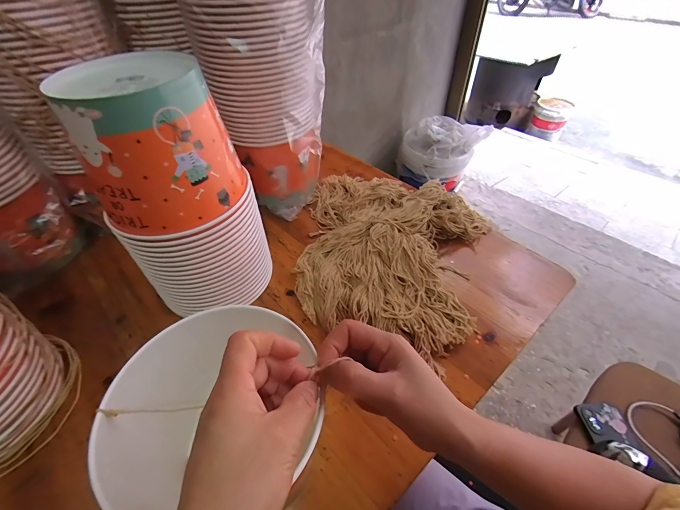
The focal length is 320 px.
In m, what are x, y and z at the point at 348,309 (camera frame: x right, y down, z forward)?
(0.011, 0.071, 0.422)

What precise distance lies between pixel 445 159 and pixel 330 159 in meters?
0.768

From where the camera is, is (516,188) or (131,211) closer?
(131,211)

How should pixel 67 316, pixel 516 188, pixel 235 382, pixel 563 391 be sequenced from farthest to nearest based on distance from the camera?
pixel 516 188 > pixel 563 391 > pixel 67 316 > pixel 235 382

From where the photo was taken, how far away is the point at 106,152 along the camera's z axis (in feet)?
0.915

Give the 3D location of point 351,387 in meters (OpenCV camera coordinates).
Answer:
(0.008, 0.092, 0.223)

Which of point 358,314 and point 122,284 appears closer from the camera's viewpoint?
point 358,314

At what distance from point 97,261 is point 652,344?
1.610 metres

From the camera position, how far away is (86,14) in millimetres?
388

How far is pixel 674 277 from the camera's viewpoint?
1331mm

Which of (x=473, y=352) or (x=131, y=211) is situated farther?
(x=473, y=352)

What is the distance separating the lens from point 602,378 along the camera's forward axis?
0.661 metres

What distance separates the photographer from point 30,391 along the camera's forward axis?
1.137 feet

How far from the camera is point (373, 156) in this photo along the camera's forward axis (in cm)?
151.3

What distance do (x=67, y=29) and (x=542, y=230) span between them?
173.8 cm

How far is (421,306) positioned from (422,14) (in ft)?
4.260

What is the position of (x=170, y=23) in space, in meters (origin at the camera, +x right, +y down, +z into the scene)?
(-0.243, -0.331, 0.460)

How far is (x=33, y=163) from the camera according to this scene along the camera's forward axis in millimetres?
439

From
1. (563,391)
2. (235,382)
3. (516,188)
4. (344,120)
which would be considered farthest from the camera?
(516,188)

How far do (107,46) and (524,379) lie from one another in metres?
1.316

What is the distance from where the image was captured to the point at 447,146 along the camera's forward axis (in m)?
1.319

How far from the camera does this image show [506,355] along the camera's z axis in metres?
0.394

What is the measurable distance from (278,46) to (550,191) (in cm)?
203.4
